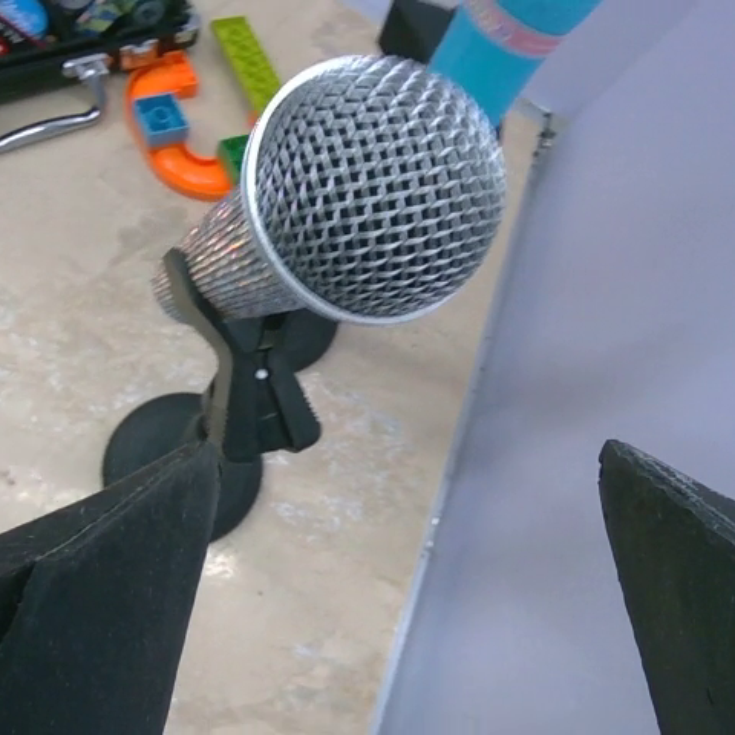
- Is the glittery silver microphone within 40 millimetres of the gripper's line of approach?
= No.
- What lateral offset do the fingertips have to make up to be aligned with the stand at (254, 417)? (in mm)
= left: 54
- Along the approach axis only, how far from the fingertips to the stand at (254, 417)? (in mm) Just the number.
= 68
